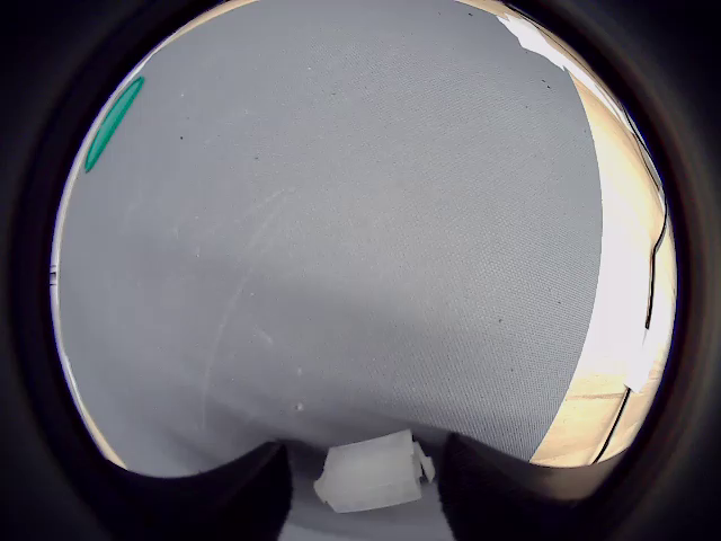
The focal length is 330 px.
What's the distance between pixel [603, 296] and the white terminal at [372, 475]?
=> 9.0 cm
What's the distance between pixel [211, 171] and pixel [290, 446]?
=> 8.6 cm
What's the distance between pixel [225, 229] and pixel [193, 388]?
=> 5.2 cm
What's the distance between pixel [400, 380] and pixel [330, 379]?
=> 1.8 cm
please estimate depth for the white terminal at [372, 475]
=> 6.0 cm
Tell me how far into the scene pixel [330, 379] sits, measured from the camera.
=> 7.8 cm
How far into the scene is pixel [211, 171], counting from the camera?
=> 8.0 cm
